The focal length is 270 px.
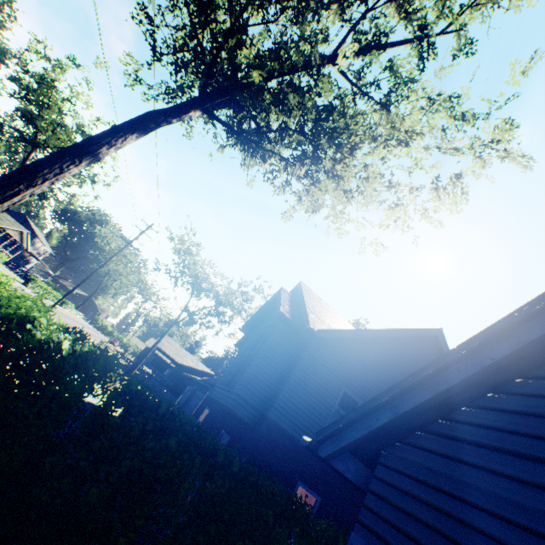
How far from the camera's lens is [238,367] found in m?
13.7

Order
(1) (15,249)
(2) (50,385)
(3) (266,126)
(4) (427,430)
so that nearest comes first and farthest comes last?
(4) (427,430), (2) (50,385), (3) (266,126), (1) (15,249)

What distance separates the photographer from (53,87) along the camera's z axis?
29.4 metres

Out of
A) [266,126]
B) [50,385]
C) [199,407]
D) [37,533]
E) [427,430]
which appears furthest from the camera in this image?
[199,407]

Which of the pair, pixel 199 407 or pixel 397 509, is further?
pixel 199 407

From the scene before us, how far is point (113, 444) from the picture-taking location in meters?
4.92

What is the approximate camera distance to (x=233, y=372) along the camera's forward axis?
12266mm

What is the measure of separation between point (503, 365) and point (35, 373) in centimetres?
676

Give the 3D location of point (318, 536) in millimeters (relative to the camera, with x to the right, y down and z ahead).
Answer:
(1047, 5947, 6148)

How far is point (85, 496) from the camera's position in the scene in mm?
4492

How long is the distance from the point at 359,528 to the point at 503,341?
2.61 m

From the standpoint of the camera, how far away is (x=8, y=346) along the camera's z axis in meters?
4.60

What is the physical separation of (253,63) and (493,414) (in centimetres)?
883

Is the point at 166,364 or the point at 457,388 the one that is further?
the point at 166,364

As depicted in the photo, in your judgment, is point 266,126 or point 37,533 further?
point 266,126

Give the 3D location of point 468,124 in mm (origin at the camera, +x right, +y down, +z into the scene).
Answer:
(7209, -5426, 10008)

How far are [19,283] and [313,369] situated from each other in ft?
155

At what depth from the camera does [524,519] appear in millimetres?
2154

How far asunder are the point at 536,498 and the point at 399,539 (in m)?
1.32

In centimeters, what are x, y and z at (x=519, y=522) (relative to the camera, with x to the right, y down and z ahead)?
(196, 199, 217)

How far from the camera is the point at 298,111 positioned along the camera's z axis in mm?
7527

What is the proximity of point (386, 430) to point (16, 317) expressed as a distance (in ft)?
20.4

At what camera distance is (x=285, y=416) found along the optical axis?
31.2ft
